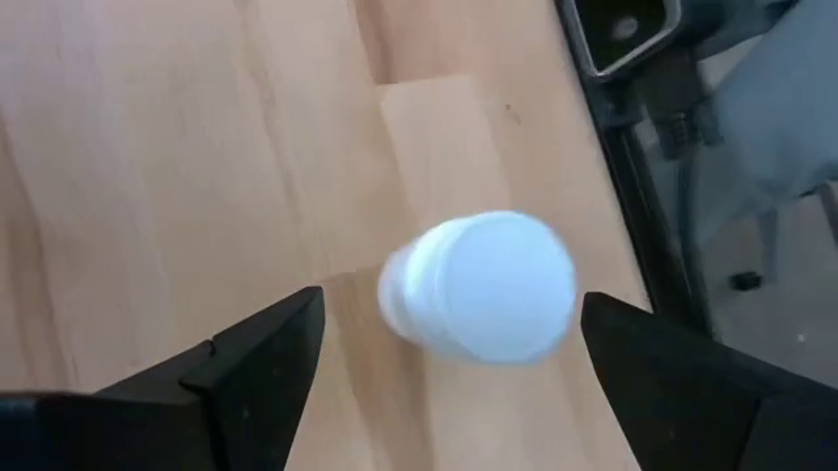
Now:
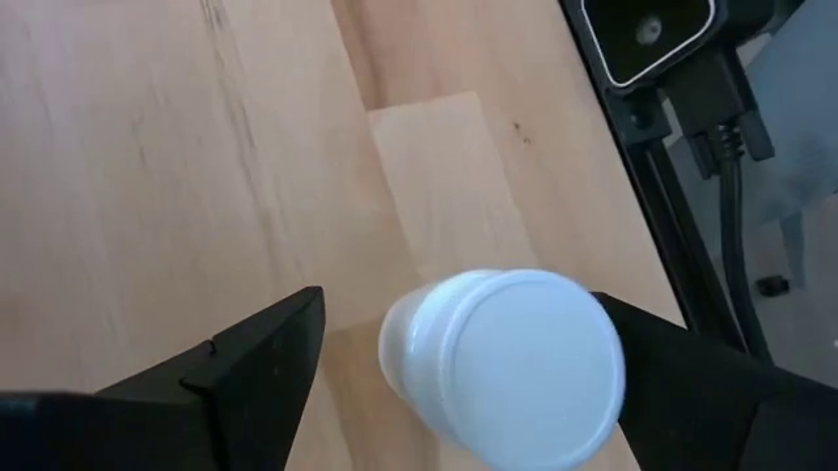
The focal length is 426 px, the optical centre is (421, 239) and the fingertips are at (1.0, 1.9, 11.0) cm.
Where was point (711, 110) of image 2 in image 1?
[674, 101]
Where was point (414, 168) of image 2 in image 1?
[416, 137]
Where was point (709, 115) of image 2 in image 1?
[672, 105]
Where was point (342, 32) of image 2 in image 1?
[356, 11]
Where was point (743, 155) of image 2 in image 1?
[699, 141]
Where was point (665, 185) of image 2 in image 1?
[636, 165]
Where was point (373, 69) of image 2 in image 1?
[383, 48]
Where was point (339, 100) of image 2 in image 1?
[352, 74]
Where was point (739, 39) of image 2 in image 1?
[698, 39]
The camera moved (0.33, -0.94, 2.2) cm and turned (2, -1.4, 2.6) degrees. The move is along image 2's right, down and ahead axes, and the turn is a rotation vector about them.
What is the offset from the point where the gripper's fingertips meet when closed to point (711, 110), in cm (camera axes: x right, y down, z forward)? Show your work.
Same point in image 1: (674, 101)
Lens distortion: small
Corrected for the turn = (674, 101) rotated by (-2, 1.4, -2.6) degrees = (679, 104)
Disparity in x = 679 - 711 = -32 px
Pixels from centre = 679 - 421 = 258 px
Depth = (focal length * move right - pixels from centre * move ahead) / disparity = (426 * 0.33 - 258 * 2.2) / (-32) = (140.58 - 567.6) / (-32) = -427.02 / (-32) = 13.3 cm
Right of the camera ≈ 9.2 cm
Down from the camera ≈ -4.1 cm
From the fingertips = (right, down, depth) - fingertips = (9.2, -4.1, 13.3) - (1.0, 1.9, 11.0) = (8.2, -6.0, 2.3) cm
Would closing now pinch that exact spot? no
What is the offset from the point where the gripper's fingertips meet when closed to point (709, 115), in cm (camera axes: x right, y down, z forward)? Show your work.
Same point in image 1: (672, 105)
Lens distortion: small
Corrected for the turn = (672, 105) rotated by (-2, 1.4, -2.6) degrees = (677, 108)
Disparity in x = 677 - 709 = -32 px
Pixels from centre = 677 - 421 = 256 px
Depth = (focal length * move right - pixels from centre * move ahead) / disparity = (426 * 0.33 - 256 * 2.2) / (-32) = (140.58 - 563.2) / (-32) = -422.62 / (-32) = 13.2 cm
Right of the camera = (x - centre x) * depth / focal length = (709 - 421) * 13.2 / 426 = 8.9 cm
Down from the camera = (y - centre y) * depth / focal length = (115 - 239) * 13.2 / 426 = -3.8 cm
From the fingertips = (right, down, depth) - fingertips = (8.9, -3.8, 13.2) - (1.0, 1.9, 11.0) = (7.9, -5.7, 2.2) cm
Would closing now pinch that exact spot? no
